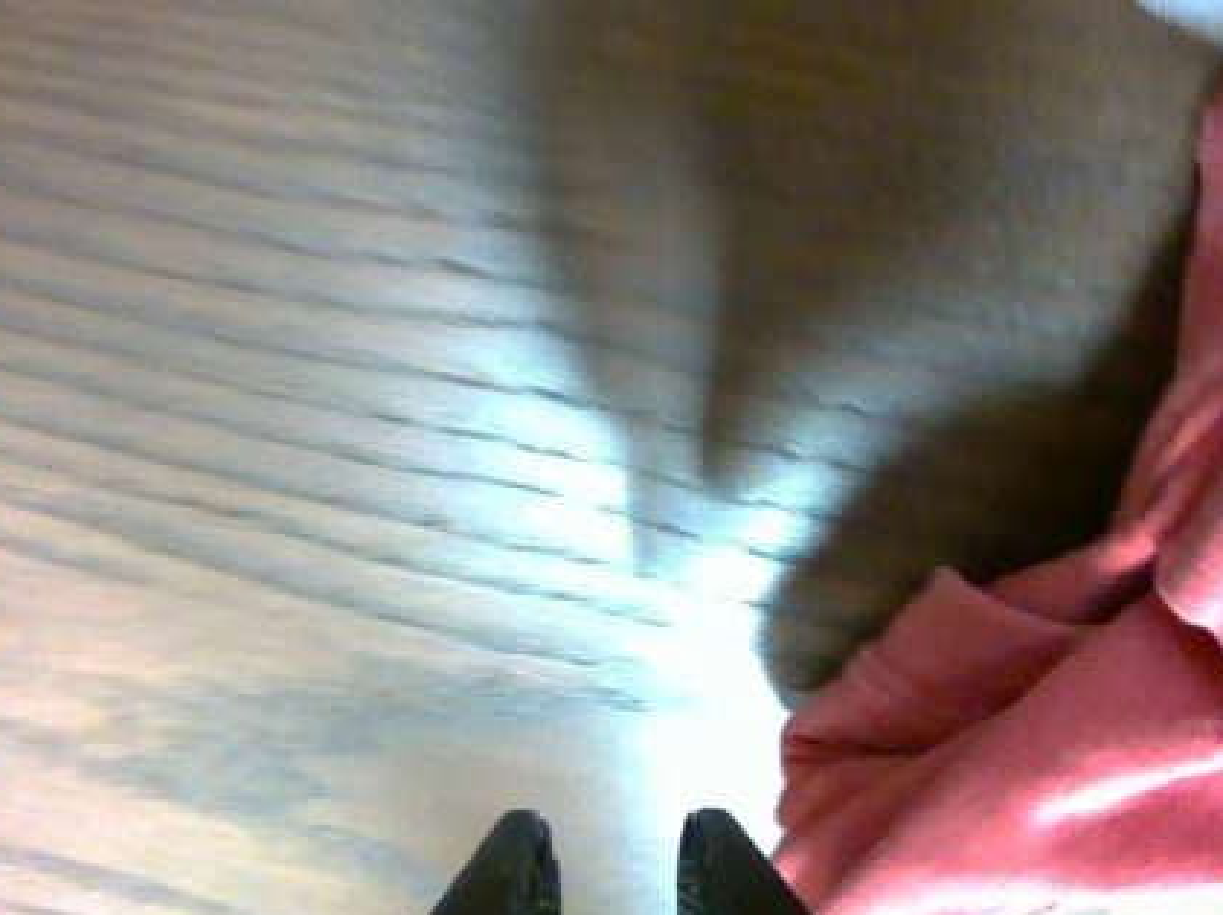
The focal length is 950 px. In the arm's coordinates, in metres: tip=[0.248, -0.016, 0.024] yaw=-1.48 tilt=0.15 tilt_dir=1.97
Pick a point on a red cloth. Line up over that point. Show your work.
Red cloth: at (1207, 727)
Spot straight below the gripper: (652, 635)
Error right in the image: about 0.061 m
Error up in the image: about 0.010 m (measured in the arm's xy plane; from this camera angle, the point appears below the landing spot)
Image right, in the arm's axes = (cos(yaw), sin(yaw)) = (cos(-1.48), sin(-1.48)) = (0.091, -0.996)
Image up, in the arm's axes = (-sin(yaw), cos(yaw)) = (0.996, 0.091)
Move = error right * image right + error up * image up = 0.061 * (0.091, -0.996) + 0.010 * (0.996, 0.091) = (0.016, -0.060) m
New position = tip + move = (0.248, -0.016) + (0.016, -0.060) = (0.264, -0.076) m
Length of the move = sqrt(0.016^2 + (-0.060)^2) = 0.062 m
Lined up before moving (within 0.02 m)? 0.062 >= 0.02, so no
